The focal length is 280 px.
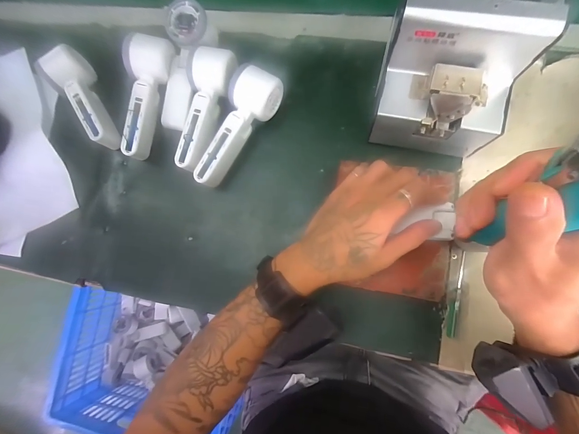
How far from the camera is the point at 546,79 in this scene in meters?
0.349

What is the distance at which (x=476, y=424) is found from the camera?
906 mm

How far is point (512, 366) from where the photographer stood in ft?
0.685

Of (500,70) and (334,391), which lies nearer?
(500,70)

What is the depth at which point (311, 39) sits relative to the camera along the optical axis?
1.277 feet

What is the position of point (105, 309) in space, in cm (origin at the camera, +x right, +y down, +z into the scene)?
(-51.9, 26.2, 79.2)

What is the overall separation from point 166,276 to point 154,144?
19.4 cm

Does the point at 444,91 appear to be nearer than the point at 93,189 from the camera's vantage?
Yes

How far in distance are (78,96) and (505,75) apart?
0.509 metres

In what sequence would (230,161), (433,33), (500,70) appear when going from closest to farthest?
(433,33)
(500,70)
(230,161)

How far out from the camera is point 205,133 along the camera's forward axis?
14.76 inches

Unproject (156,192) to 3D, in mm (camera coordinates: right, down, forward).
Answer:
(-188, -35, 396)

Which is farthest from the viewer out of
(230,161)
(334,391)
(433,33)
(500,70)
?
(334,391)

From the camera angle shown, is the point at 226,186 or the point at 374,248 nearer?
the point at 374,248

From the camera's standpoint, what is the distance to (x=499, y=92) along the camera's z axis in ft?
0.915

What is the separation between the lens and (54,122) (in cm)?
40.9

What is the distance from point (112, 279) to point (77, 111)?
0.232 m

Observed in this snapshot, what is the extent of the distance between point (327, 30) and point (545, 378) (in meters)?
0.444

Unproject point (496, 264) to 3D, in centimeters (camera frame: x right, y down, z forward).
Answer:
(14.1, 3.3, 19.1)

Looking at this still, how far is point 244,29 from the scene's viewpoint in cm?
39.7

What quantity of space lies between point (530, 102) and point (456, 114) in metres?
0.161

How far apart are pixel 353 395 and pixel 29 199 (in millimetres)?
588

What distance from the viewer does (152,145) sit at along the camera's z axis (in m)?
0.415
